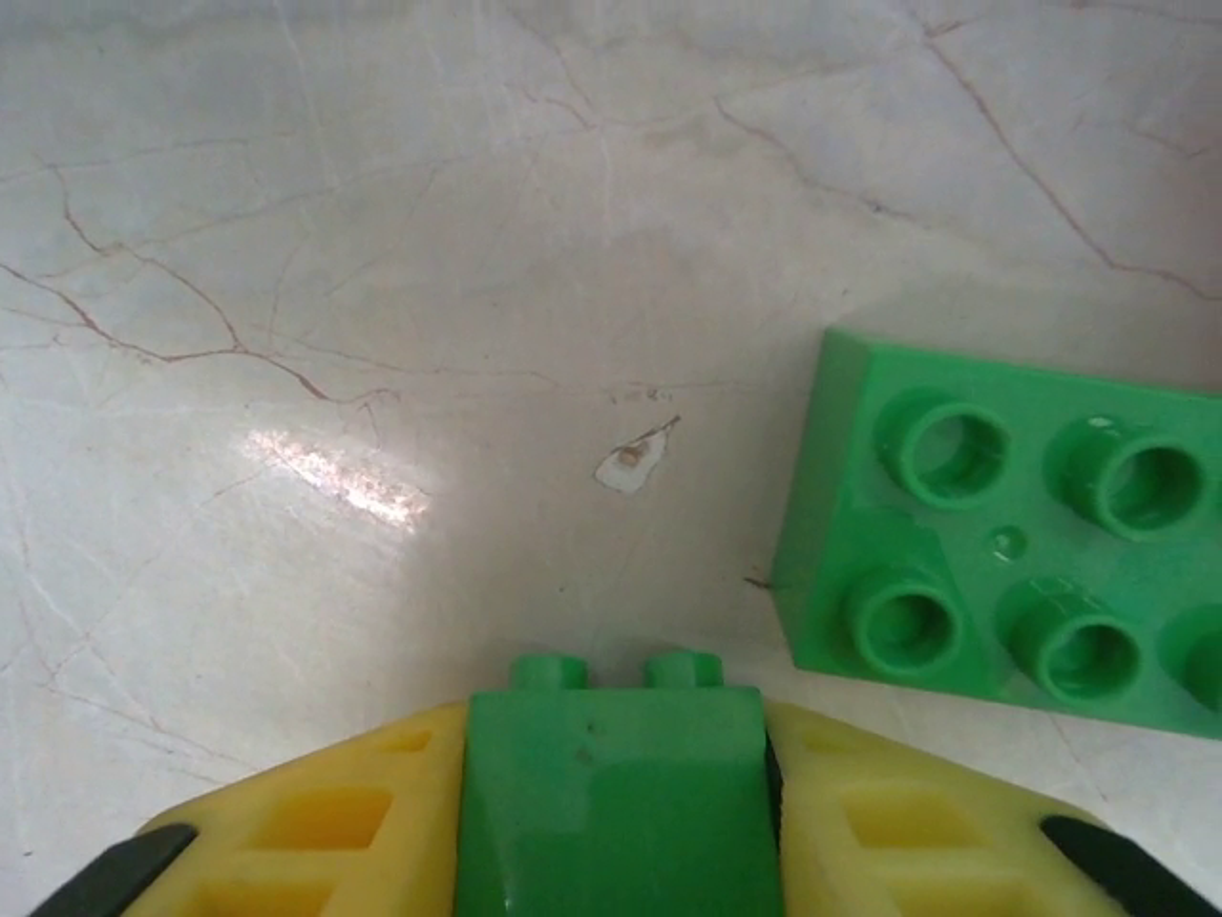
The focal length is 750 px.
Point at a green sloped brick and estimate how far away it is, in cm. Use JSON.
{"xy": [615, 824], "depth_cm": 7.6}
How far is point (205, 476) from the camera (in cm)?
9.2
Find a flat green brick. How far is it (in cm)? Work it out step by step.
Pixel: (1032, 554)
Opposite edges: (989, 698), (1044, 372)
Size in the image = √((1044 − 989)² + (698 − 372)²) = 331 px
True size ≈ 3.0 cm
Distance = focal length × true size ÷ size in the image = 750 × 3.0 ÷ 331 = 6.8 cm
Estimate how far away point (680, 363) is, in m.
0.084
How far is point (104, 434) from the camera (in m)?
0.092
